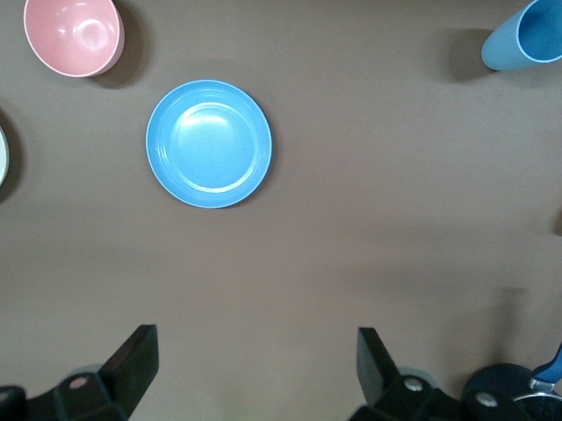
Question: Alignment to the blue plate at pixel (208, 143), two components please: lateral and vertical.
Answer: 106 mm left; 125 mm up.

Question: Estimate how much forward motion is left before the fingertips draw level with the blue plate at pixel (208, 143).
Answer: Around 403 mm.

